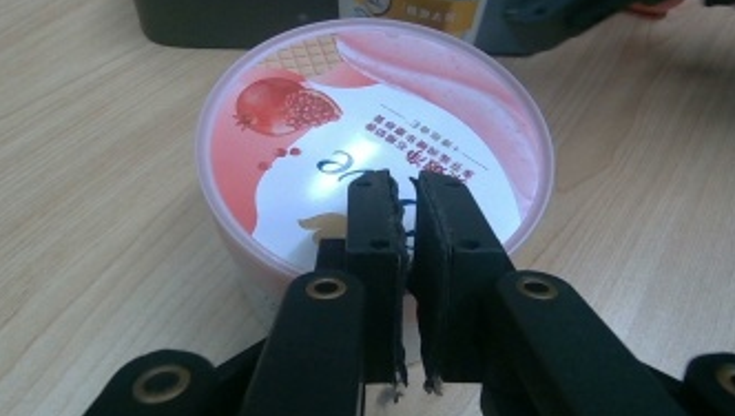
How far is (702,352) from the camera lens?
0.176 metres

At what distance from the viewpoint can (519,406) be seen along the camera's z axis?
2.69 inches

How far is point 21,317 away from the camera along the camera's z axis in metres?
0.166

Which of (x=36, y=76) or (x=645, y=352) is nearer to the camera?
(x=645, y=352)

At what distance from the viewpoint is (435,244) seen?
0.276 feet

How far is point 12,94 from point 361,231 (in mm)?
224

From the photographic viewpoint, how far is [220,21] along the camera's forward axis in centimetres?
23.2

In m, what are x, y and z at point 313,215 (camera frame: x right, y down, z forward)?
(-0.011, 0.002, 0.100)

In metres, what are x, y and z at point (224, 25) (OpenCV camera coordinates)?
(-0.071, -0.090, 0.235)

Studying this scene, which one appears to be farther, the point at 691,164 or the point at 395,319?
the point at 691,164

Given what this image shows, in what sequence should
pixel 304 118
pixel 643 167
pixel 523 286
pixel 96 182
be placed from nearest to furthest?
1. pixel 523 286
2. pixel 304 118
3. pixel 96 182
4. pixel 643 167

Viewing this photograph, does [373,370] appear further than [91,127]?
No

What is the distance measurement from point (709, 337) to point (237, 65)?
18.9 centimetres

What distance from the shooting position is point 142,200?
19.5cm

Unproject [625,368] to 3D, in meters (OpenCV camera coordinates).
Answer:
(0.030, 0.019, 0.056)

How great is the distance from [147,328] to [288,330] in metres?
0.125

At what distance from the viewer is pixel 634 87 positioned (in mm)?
251

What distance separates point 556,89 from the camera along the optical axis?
24.6 centimetres

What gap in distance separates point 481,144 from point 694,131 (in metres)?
0.167

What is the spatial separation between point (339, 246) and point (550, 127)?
6.89 inches

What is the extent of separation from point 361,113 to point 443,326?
0.065 m

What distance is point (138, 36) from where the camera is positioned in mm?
248

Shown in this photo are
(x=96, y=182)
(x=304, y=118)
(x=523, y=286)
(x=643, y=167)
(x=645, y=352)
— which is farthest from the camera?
(x=643, y=167)
